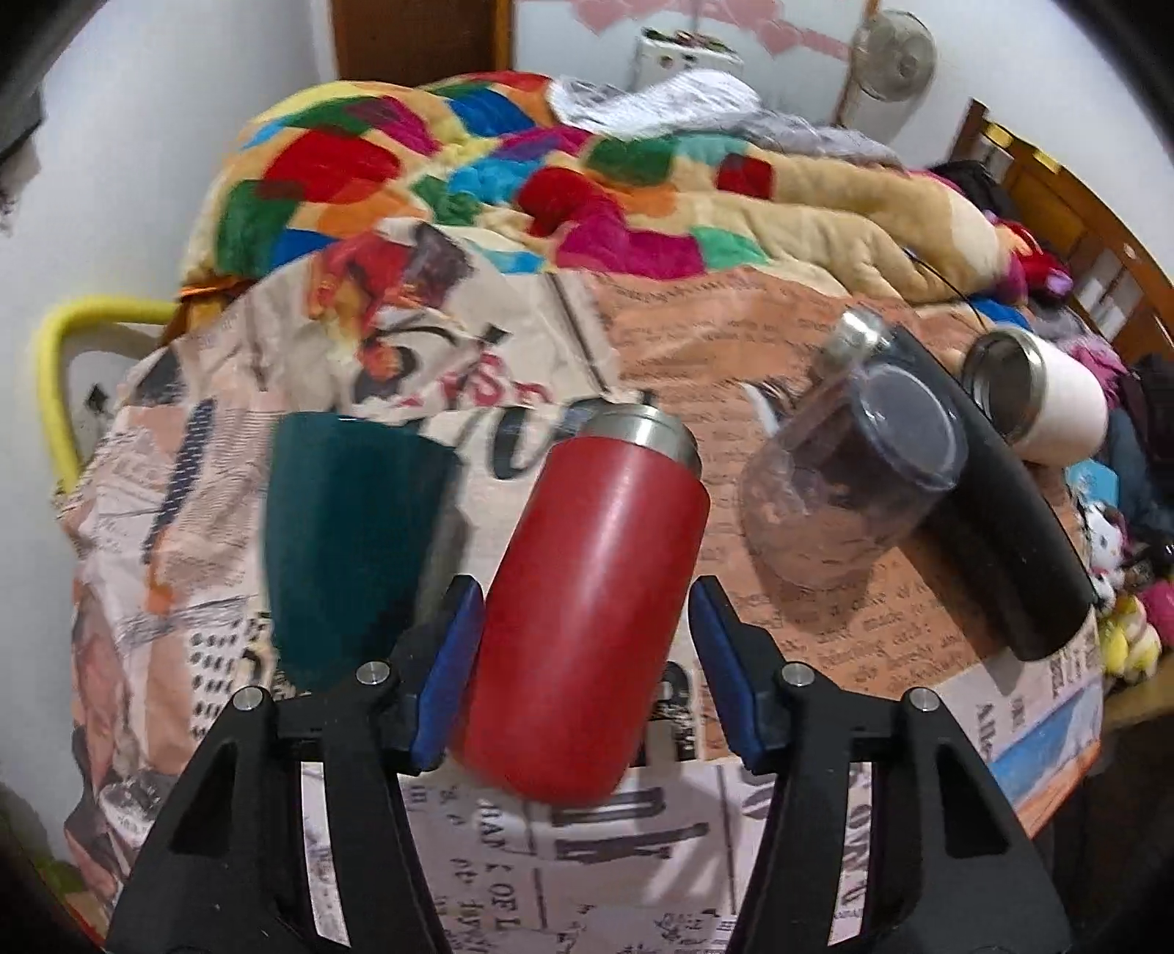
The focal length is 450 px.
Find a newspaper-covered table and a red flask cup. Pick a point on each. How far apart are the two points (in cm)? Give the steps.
Newspaper-covered table: at (734, 367), depth ~ 34.9 cm
Red flask cup: at (587, 594), depth ~ 11.0 cm
Difference across the image ~ 16.7 cm
Depth difference = 34.9 - 11.0 = 23.9 cm
Straight-line distance = sqrt(difference across the image**2 + depth difference**2) = sqrt(16.7**2 + 23.9**2) = 29.2 cm
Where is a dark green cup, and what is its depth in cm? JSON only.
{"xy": [345, 528], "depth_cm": 11.5}
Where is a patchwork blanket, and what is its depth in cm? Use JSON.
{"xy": [514, 169], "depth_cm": 48.4}
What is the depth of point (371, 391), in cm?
29.1
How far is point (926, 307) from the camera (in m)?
0.447
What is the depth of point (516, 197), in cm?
46.9
